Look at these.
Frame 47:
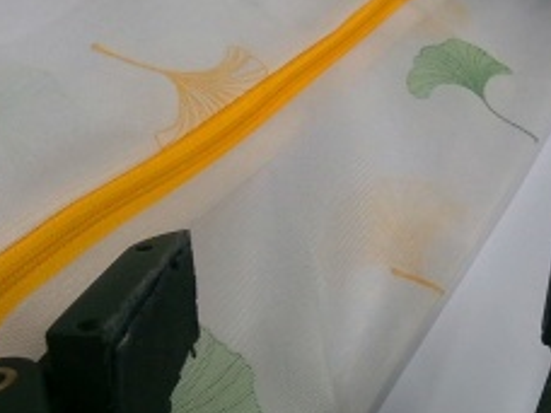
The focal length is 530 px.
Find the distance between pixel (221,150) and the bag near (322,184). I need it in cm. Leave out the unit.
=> 3.3
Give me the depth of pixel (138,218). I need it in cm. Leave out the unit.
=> 14.6
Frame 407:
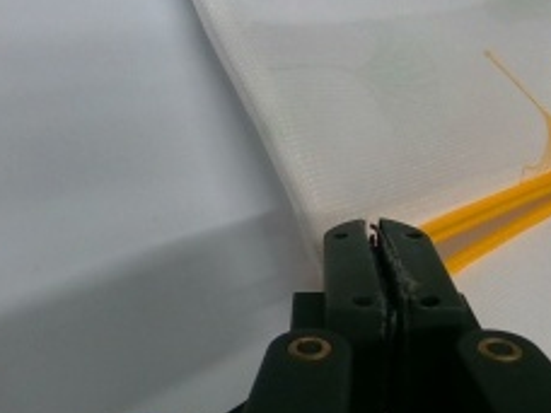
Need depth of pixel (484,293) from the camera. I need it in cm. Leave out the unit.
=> 14.9
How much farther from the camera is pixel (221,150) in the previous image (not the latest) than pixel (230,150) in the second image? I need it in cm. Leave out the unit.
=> 2.9
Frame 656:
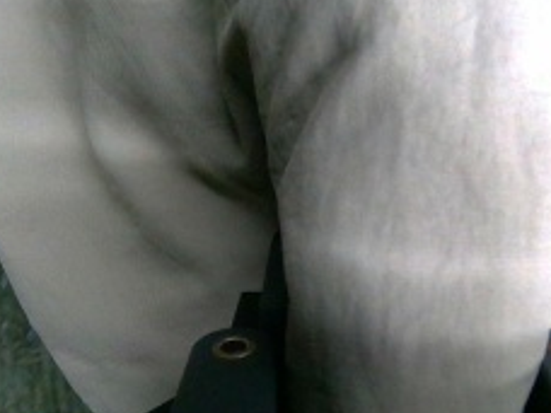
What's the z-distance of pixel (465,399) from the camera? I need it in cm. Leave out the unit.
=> 6.2
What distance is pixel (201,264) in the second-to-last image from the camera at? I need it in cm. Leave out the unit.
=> 12.1
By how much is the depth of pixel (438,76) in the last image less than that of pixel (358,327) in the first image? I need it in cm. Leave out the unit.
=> 7.0
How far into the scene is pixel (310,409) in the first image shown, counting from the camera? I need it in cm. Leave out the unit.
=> 12.0
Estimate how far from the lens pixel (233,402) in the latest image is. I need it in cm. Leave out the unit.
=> 6.3
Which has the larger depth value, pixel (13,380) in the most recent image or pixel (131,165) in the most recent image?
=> pixel (13,380) in the most recent image
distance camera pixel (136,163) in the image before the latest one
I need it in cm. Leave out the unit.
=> 12.4
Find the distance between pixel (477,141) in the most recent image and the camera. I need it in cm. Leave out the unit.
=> 6.3
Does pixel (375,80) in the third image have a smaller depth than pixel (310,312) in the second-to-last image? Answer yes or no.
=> yes
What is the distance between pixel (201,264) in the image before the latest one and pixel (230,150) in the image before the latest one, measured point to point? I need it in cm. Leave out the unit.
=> 3.0
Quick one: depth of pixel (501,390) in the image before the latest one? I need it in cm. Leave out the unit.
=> 5.9
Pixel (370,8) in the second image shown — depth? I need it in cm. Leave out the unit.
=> 17.2
